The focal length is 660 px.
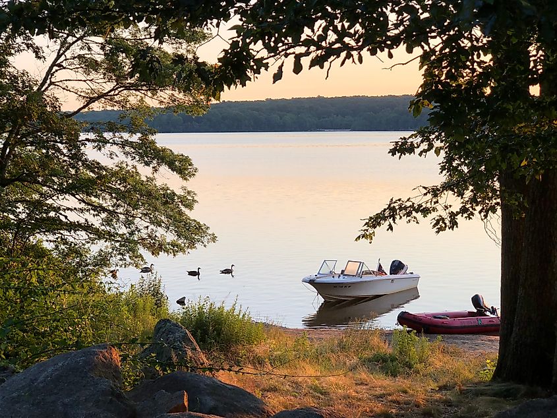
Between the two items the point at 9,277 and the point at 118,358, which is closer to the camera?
the point at 118,358

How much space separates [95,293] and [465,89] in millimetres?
5992

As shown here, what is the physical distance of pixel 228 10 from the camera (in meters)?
4.93

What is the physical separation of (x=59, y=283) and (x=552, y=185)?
7.07 m

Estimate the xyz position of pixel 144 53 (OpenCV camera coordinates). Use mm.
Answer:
(-1107, -1284, 5465)

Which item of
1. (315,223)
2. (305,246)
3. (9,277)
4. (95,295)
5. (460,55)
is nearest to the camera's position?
(460,55)

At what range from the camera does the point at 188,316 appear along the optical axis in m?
13.7

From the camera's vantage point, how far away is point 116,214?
15.4 metres

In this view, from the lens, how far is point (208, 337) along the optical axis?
13070mm

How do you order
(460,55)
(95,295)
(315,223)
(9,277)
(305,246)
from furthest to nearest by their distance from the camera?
(315,223) > (305,246) > (95,295) > (9,277) > (460,55)

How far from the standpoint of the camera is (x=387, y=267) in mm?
36219

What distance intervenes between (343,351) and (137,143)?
6730 mm

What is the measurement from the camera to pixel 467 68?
5629mm

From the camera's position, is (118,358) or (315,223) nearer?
(118,358)

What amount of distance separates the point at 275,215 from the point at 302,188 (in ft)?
63.8

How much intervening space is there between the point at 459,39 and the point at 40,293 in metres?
4.71

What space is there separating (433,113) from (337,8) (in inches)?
39.9

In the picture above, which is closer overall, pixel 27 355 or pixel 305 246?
pixel 27 355

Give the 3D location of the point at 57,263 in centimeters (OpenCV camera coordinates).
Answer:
(-331, 82, 991)

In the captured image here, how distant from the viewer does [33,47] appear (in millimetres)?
13688

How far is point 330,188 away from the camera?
7050cm

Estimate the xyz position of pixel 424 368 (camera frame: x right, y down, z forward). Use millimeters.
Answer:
(2878, 3143, 12992)

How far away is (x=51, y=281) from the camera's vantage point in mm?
8344
